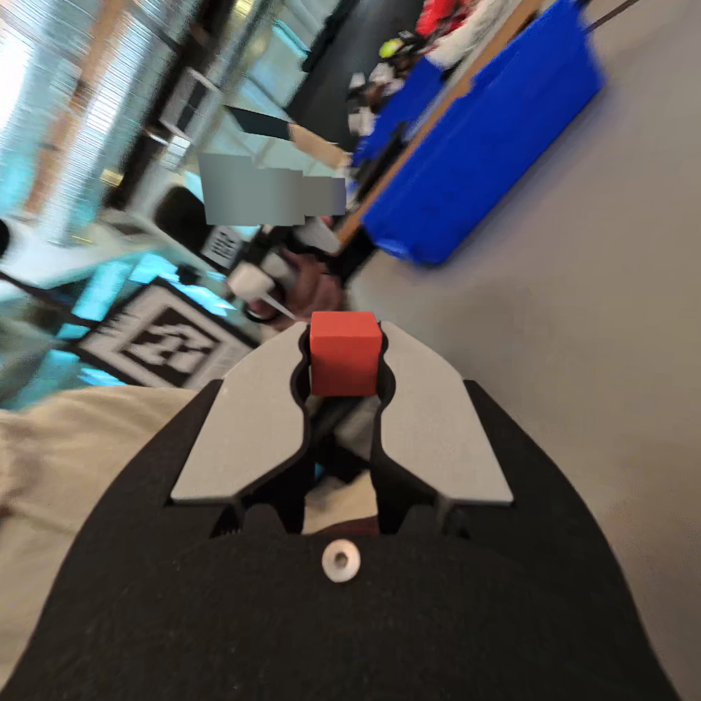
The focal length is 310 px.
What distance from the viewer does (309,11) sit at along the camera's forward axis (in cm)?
371.3

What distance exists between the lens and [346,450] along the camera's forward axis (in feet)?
1.831

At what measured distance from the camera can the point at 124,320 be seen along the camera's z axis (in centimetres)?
63.0

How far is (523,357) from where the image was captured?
218 mm

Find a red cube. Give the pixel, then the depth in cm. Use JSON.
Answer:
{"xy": [344, 352], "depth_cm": 11.1}

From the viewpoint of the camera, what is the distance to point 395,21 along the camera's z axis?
305.6 cm

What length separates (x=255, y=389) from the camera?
8.9cm

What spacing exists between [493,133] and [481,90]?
23.7cm

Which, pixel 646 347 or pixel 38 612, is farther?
pixel 38 612

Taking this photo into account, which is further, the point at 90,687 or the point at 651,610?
the point at 651,610

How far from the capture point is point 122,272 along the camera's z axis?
12.433ft

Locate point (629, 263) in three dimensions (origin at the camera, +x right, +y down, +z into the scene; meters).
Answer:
(0.175, -0.054, 0.196)

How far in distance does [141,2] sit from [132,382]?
10.999ft

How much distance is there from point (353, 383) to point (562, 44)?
45.6 centimetres

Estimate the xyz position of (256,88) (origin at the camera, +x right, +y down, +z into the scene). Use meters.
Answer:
(-1.281, -3.534, 4.109)

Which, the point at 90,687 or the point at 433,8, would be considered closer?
the point at 90,687

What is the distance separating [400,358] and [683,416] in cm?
13.1

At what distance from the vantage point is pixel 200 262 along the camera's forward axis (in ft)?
14.546
